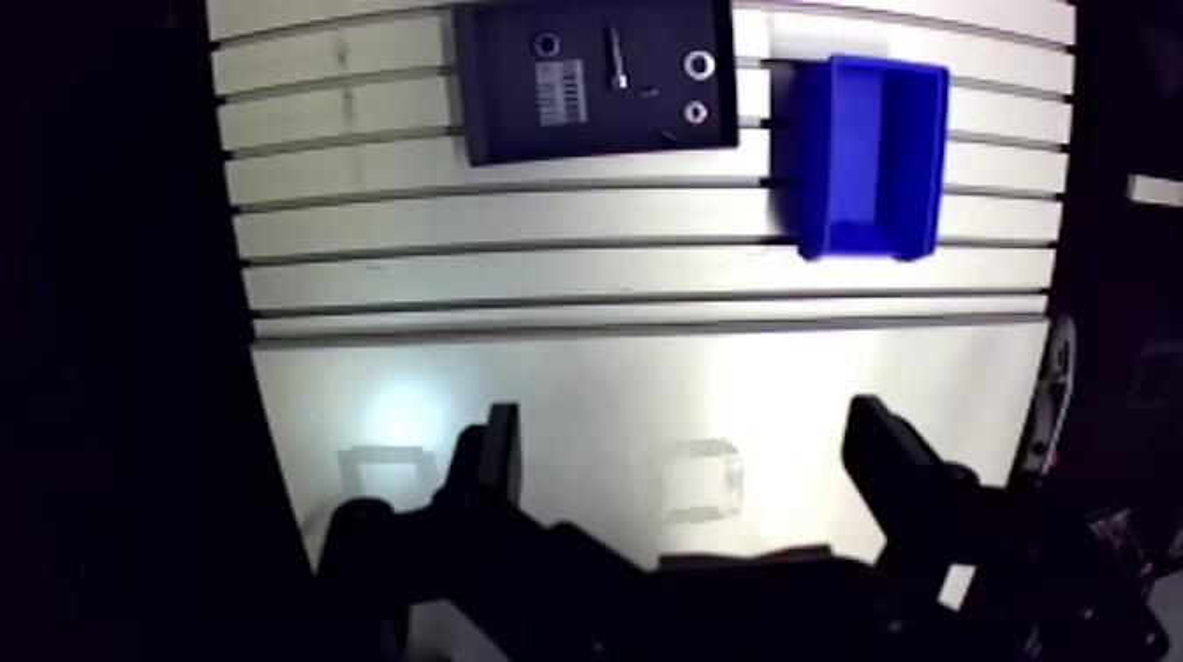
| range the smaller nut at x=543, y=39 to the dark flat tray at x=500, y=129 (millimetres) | 79 |
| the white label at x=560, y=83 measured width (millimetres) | 38 |
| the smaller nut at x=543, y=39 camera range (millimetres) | 480 |
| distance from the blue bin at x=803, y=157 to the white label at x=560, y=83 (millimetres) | 204 |
